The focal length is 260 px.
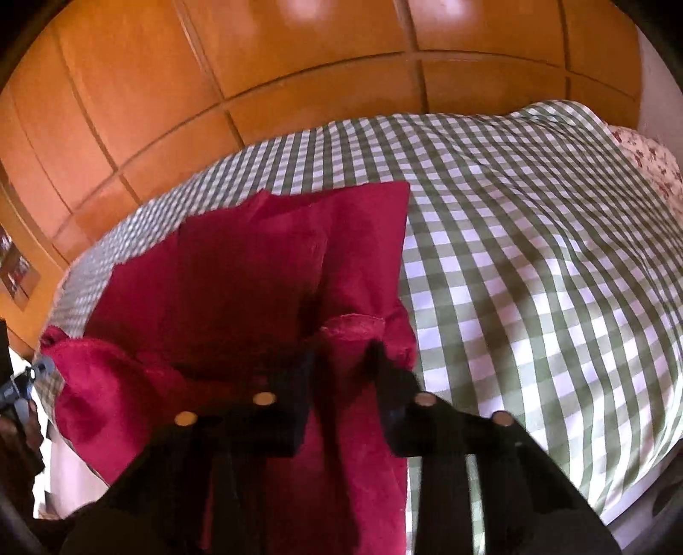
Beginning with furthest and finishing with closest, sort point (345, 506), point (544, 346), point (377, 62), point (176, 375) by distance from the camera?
point (377, 62), point (176, 375), point (544, 346), point (345, 506)

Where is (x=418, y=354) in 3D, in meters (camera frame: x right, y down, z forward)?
(0.052, 0.046, 0.168)

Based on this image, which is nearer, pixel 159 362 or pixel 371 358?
pixel 371 358

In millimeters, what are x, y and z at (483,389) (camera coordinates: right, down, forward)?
(89, 64, 138)

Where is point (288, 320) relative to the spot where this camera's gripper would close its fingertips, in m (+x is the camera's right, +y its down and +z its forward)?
(-0.038, -0.012, 0.054)

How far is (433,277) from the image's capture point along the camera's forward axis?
0.655 feet

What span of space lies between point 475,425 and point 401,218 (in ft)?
0.575

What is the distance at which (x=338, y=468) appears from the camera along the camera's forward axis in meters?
0.098

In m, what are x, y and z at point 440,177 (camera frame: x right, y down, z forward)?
(0.123, -0.135, 0.289)

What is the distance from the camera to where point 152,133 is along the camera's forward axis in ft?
1.461

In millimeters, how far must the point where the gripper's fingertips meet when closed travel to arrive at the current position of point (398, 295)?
88

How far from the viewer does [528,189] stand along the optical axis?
25.0cm

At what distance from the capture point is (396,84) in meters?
0.403

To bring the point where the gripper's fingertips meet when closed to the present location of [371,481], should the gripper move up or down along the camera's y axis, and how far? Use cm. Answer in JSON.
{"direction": "down", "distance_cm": 4.9}

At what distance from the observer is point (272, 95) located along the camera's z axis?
423 mm

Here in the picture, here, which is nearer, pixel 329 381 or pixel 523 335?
pixel 329 381

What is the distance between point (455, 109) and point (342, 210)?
451 millimetres

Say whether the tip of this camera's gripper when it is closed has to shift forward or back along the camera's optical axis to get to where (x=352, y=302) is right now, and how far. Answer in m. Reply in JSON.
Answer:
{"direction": "forward", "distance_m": 0.033}

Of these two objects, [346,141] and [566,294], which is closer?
[566,294]

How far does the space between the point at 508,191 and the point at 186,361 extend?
36.4 centimetres

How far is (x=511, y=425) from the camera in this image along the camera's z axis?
0.061m

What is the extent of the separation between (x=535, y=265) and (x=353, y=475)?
20.2 centimetres

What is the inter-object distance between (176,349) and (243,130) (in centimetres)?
50.1

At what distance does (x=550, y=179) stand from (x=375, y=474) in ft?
1.277

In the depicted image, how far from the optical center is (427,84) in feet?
1.296

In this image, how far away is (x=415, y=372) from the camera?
0.161m

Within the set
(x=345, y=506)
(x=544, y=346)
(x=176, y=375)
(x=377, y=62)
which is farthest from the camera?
(x=377, y=62)
